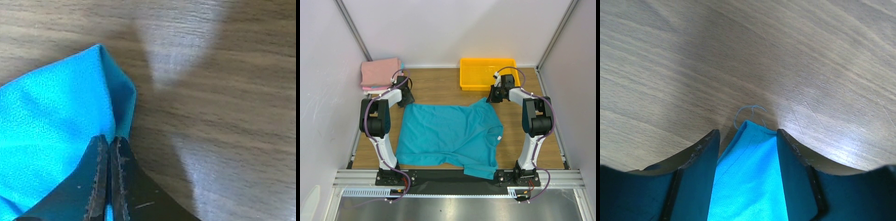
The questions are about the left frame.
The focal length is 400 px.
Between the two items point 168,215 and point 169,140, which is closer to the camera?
point 168,215

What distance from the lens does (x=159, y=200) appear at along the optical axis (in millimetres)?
86

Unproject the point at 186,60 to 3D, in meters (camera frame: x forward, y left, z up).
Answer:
(0.146, -0.014, 0.019)

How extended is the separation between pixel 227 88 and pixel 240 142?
21 millimetres

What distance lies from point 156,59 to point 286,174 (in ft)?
0.205

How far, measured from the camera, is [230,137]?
0.149 meters

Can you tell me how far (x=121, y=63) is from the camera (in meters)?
0.154

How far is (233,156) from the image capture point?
151 mm

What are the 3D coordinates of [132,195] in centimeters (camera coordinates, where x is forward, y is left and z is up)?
(8.9, 0.3, -1.9)

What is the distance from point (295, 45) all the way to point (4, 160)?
13.1 centimetres

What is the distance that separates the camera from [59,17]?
157 millimetres

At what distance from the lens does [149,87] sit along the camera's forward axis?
0.153 meters

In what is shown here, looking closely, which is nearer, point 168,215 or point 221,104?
point 168,215

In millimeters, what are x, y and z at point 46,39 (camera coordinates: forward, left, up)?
(161, 42, 30)

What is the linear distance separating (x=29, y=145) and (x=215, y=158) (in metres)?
0.081

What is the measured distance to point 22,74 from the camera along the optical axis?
17.1 cm

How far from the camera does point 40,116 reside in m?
0.168

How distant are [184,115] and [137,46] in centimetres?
3.1

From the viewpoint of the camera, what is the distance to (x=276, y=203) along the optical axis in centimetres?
15.1

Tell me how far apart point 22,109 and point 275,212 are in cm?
11.0
